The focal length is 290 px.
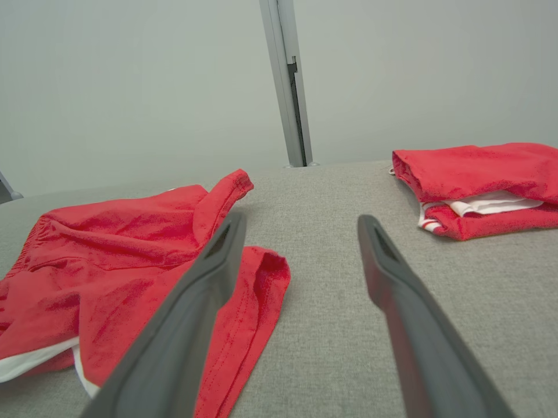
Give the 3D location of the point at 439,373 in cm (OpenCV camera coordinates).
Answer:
(3.2, 3.3, 5.4)

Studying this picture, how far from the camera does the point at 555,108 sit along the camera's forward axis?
0.56 meters

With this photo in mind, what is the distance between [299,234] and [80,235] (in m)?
0.22

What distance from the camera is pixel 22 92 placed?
807mm

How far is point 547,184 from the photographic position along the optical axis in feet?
0.79

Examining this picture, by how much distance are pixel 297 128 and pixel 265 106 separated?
3.73 inches

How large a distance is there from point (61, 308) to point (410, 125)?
27.21 inches

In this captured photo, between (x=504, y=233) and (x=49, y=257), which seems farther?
(x=49, y=257)

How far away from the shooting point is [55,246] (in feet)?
1.03

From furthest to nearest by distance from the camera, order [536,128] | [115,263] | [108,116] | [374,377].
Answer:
[108,116], [536,128], [115,263], [374,377]

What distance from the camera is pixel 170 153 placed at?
819mm

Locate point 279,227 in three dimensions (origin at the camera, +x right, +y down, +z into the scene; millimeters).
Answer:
(0, 19, 302)

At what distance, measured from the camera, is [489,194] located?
25.5 cm

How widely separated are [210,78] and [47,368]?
635mm

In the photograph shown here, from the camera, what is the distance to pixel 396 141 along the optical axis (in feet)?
2.21

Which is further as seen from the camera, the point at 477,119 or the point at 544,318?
the point at 477,119

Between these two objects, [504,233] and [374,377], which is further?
[504,233]

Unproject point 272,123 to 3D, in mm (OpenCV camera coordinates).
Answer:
(-15, -214, 711)

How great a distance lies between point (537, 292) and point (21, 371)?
13.90 inches

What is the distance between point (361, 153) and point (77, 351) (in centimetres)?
65.7

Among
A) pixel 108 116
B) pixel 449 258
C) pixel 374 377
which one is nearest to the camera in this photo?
pixel 374 377

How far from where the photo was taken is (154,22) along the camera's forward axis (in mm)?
641

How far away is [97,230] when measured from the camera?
0.33 metres
